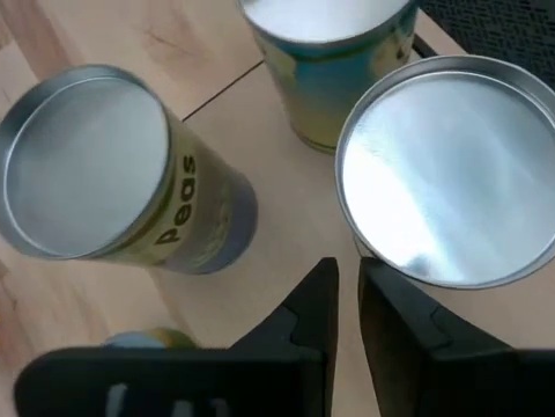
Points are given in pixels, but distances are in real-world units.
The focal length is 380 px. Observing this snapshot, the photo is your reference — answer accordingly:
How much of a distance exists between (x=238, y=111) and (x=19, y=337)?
227 millimetres

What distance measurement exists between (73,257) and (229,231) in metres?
0.072

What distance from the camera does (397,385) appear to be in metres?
0.070

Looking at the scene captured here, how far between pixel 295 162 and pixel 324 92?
71 mm

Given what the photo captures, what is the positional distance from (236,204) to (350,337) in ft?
0.290

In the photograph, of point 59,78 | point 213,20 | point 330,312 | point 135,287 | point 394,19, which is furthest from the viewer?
point 213,20

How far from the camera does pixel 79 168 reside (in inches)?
4.93

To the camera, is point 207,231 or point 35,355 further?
point 35,355

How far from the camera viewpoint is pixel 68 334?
274 mm

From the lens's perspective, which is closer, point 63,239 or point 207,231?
point 63,239

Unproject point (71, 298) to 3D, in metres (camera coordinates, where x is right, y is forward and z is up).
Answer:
(-0.147, 0.280, -0.064)

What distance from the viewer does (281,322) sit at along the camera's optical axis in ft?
0.216

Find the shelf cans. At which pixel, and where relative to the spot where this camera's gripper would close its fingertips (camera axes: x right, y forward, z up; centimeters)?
(113, 174), offset (-7.2, 1.3, 3.0)

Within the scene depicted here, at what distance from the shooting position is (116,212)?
4.64 inches

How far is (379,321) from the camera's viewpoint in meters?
0.081

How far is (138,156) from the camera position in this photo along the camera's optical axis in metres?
0.121

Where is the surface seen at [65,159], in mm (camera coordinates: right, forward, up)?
(-69, 127, 16)

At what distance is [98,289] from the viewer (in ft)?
0.908
